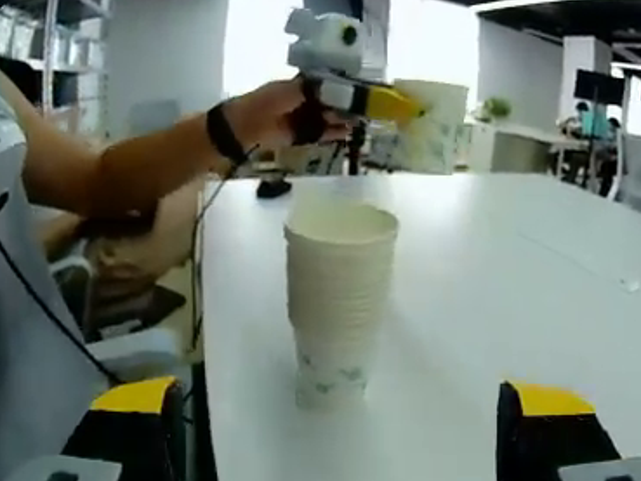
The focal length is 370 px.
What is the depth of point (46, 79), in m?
1.504
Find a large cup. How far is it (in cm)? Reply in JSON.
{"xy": [358, 243], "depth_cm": 20.1}
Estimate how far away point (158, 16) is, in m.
4.077
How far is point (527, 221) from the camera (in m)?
0.723
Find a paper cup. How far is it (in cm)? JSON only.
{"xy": [431, 136], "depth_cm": 29.3}
